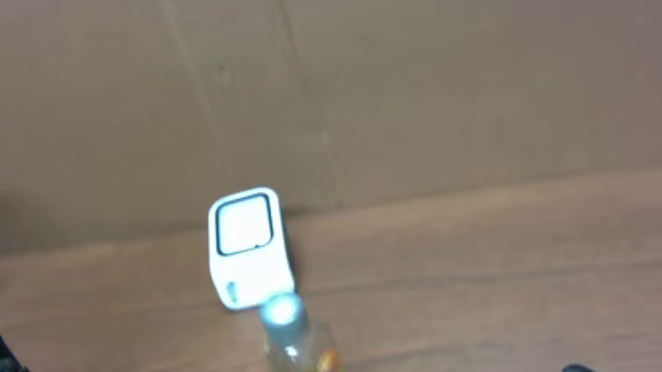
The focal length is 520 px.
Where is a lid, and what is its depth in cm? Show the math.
Pixel: (284, 318)
Opposite edges: (276, 295), (292, 342)
Apparent span = sqrt((292 - 276)**2 + (342 - 295)**2) = 50 px
True span ~ 3.3 cm
Depth = focal length * true span / apparent span = 520 * 3.3 / 50 = 34.3 cm
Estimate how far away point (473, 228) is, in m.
0.616
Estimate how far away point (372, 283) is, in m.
0.589
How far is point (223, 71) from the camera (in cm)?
65.3
